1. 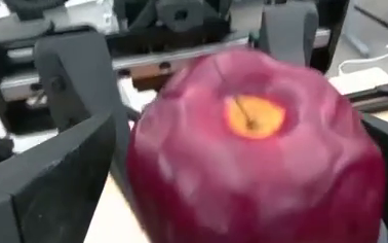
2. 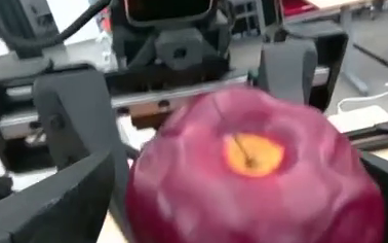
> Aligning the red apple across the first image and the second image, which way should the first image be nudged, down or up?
down
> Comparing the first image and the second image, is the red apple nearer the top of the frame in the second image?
no
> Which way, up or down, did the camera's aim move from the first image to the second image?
up
